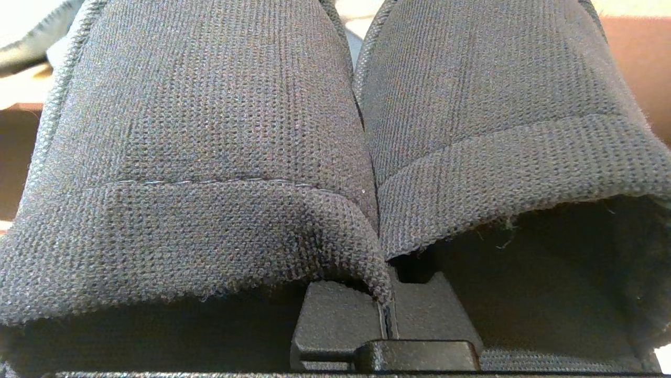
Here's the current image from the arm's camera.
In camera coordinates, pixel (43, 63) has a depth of 68 cm.
